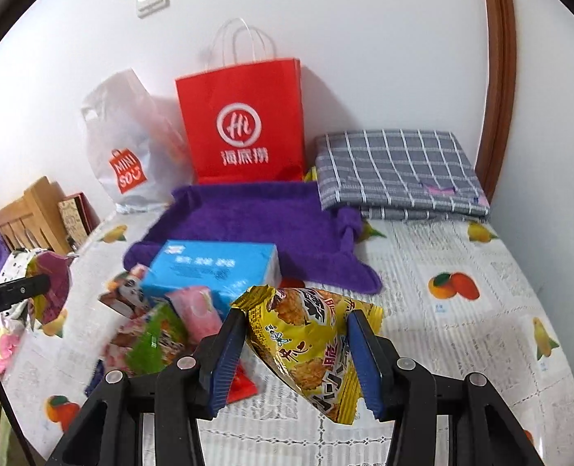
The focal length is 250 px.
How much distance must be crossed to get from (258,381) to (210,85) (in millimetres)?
462

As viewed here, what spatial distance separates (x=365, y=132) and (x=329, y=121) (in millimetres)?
85

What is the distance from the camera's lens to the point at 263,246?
11.65 inches

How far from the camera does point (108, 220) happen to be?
0.519 m

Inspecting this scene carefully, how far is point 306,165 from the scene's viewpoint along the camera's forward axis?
536 millimetres

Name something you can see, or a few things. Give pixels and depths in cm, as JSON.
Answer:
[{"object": "folded grey checked cloth", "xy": [398, 174], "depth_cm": 44.1}, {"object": "white Miniso bag", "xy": [127, 152], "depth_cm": 43.3}, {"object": "red paper bag", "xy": [243, 123], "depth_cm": 43.1}, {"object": "yellow crisp snack bag", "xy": [311, 340], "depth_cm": 9.4}, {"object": "blue tissue pack", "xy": [213, 268], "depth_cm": 26.8}, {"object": "purple towel", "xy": [258, 221], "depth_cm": 43.7}]

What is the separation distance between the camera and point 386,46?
0.398m

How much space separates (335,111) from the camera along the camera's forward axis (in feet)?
1.671

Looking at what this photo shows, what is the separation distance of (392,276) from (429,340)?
10.5cm

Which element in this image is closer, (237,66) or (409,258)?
(409,258)

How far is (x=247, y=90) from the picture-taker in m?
0.393

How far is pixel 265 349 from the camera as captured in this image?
98mm

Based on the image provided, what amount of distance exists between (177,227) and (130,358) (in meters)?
0.286

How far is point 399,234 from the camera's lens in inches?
15.10

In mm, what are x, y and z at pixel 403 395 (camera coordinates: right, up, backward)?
(34, -47, -57)

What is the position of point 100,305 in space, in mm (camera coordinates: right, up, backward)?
(-295, -107, -305)

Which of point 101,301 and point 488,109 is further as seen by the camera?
point 488,109

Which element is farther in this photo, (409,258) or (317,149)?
(317,149)
